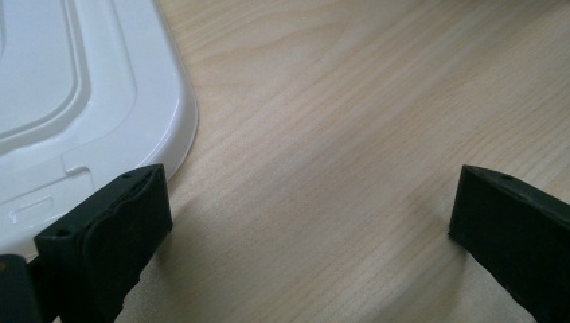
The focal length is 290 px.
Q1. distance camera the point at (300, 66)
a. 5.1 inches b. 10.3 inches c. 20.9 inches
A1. a.

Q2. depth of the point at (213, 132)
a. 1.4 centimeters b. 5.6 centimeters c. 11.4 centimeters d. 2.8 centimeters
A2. c.

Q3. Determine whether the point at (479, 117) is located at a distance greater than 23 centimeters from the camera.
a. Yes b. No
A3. b.

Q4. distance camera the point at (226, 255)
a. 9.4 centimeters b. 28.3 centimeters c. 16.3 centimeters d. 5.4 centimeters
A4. a.

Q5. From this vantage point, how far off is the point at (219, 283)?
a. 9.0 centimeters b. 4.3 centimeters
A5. a.

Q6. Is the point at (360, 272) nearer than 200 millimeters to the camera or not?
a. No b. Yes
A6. b.

